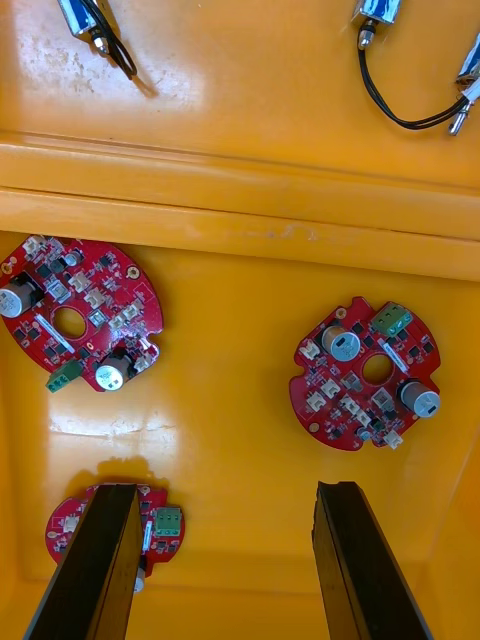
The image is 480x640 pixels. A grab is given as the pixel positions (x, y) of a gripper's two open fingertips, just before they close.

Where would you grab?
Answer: [[272, 378], [413, 299]]

